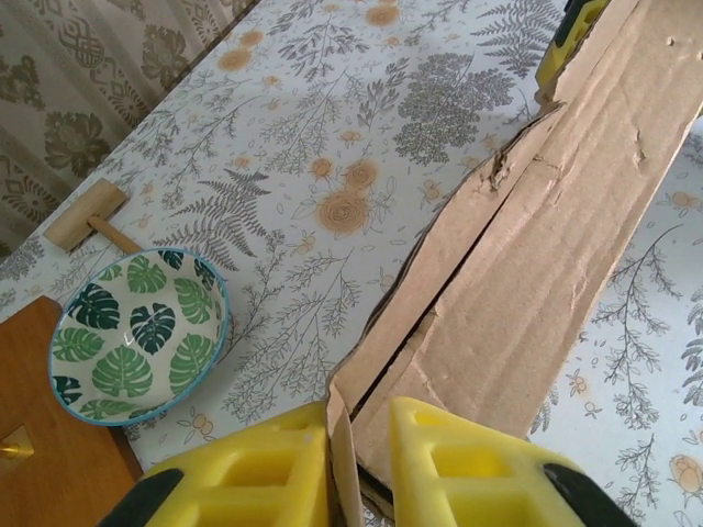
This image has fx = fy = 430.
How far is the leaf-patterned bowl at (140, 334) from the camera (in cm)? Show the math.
Real size ≈ 10.6 cm
Opposite edges: (85, 284), (190, 389)
Size in the image = √((190 - 85)² + (389 - 284)²) = 148 px
Depth = focal length · real size / size in the image = 430 · 10.6 / 148 = 30.8 cm
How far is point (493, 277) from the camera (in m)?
0.141
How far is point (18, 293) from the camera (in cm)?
37.7
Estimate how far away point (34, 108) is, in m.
0.389
